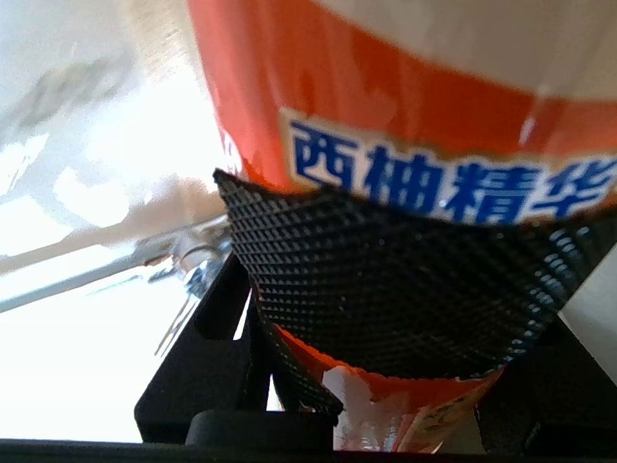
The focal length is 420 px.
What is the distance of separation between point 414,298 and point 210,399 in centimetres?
4.3

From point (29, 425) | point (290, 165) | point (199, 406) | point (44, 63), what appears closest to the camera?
point (290, 165)

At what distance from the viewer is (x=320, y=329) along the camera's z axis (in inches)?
2.83

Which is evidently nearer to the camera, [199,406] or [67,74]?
[199,406]

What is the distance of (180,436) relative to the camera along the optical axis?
0.075 meters

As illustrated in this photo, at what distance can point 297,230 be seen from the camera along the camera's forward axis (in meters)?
0.061

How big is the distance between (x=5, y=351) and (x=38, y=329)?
3.9cm

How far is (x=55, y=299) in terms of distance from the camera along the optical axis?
470 millimetres

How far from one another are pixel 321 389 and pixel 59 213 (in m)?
0.438

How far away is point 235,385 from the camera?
80 mm

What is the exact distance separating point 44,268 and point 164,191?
0.458ft

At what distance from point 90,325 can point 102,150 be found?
209 millimetres

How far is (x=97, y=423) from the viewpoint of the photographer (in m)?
0.554

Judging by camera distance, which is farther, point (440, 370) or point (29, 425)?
point (29, 425)

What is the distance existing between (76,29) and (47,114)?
0.082 m

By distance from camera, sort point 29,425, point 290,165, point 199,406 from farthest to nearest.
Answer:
1. point 29,425
2. point 199,406
3. point 290,165

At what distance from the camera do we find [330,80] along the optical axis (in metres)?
0.047

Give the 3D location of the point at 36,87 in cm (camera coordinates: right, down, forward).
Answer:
(-24.6, -13.0, 38.9)

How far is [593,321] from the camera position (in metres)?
0.349

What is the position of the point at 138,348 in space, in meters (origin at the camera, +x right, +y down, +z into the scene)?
(-0.216, 0.149, 0.538)

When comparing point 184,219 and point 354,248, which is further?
point 184,219

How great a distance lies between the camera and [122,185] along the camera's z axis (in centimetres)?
45.0

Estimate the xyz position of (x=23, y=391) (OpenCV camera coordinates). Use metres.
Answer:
(-0.331, 0.187, 0.494)
